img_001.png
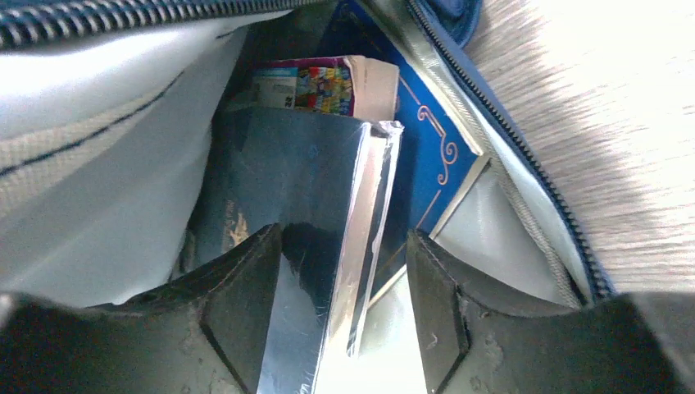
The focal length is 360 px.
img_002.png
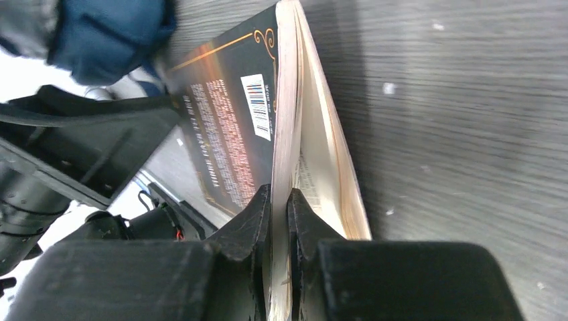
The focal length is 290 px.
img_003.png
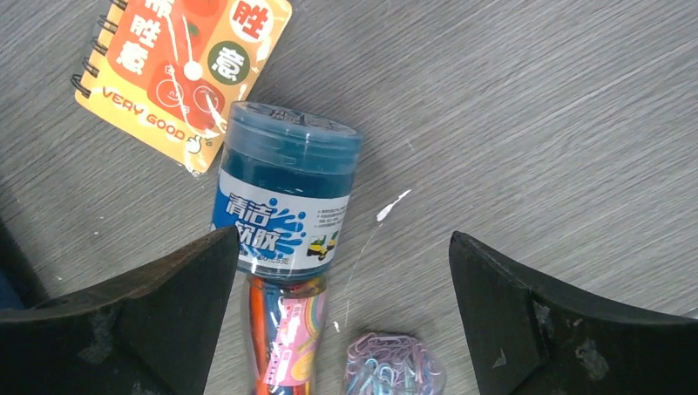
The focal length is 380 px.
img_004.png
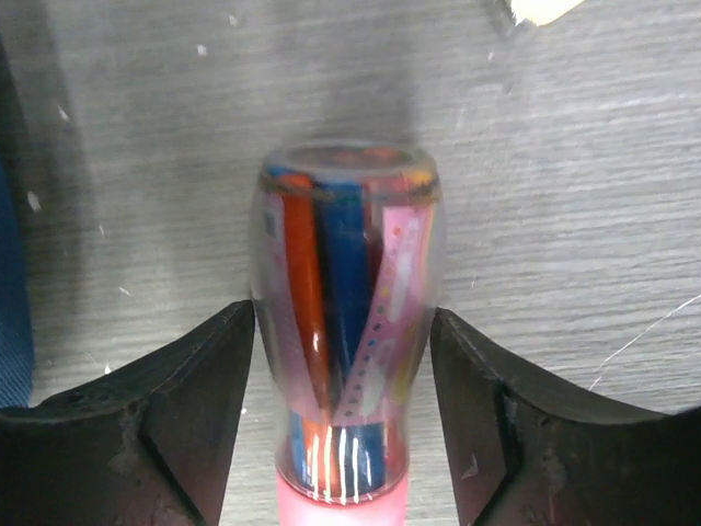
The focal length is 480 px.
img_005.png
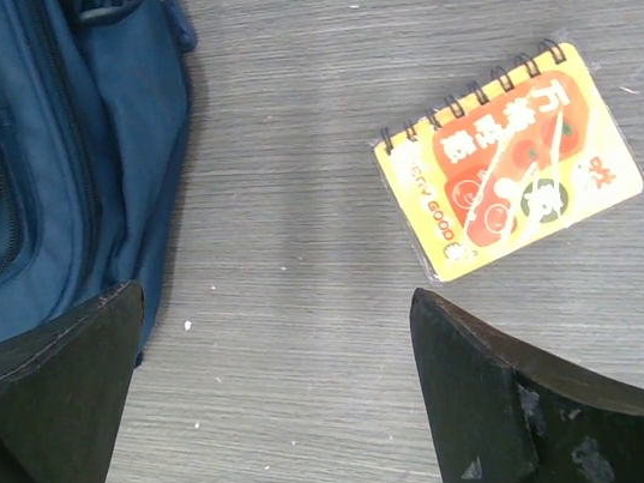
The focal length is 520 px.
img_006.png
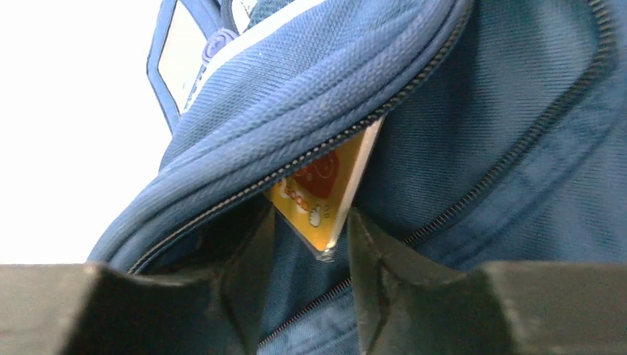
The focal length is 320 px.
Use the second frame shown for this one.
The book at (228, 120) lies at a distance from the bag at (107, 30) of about 0.12 m.
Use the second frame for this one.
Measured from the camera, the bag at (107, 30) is 0.22 m away.
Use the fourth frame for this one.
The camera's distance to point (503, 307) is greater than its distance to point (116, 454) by 0.09 m.
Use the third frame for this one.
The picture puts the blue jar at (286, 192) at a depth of 0.16 m.
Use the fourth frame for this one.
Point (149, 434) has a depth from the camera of 0.07 m.
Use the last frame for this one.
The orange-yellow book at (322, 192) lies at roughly 0.12 m from the camera.
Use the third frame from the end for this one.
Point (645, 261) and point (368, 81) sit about 0.10 m from each other.
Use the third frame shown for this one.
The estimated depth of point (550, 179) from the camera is 0.22 m.
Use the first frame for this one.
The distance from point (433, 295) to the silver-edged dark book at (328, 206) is 0.05 m.
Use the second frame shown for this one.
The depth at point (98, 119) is 0.20 m.
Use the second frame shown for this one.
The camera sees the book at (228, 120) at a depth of 0.21 m.
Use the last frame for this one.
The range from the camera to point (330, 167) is 0.12 m.
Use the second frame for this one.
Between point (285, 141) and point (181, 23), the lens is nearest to point (285, 141).
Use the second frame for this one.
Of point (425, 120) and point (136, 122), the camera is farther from point (136, 122).
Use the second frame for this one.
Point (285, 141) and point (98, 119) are 0.15 m apart.
